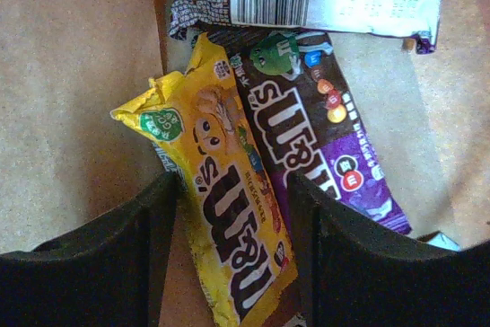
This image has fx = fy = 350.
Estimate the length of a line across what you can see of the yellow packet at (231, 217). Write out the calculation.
Physical size ~ 10.9 cm
Edges: (165, 76), (275, 309)
Size in pixels = sqrt((275 - 165)**2 + (309 - 76)**2) = 258 px
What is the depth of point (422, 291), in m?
0.05
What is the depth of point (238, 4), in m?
0.14
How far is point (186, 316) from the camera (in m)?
0.15
